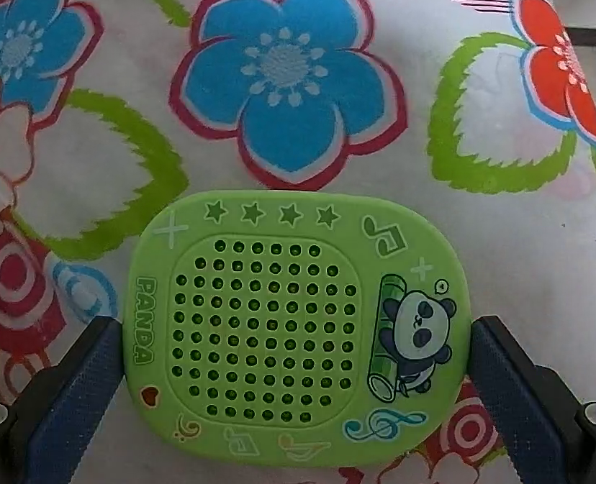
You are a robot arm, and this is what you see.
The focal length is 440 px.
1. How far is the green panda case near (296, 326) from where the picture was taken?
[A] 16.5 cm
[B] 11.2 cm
B
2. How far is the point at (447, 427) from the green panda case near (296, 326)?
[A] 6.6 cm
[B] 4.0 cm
A
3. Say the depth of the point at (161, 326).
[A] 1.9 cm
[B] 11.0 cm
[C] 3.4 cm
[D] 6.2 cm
B
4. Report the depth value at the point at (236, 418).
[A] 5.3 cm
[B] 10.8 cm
B
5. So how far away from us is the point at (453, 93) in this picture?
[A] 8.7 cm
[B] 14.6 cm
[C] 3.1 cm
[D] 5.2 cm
B
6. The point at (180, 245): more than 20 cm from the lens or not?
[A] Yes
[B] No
B
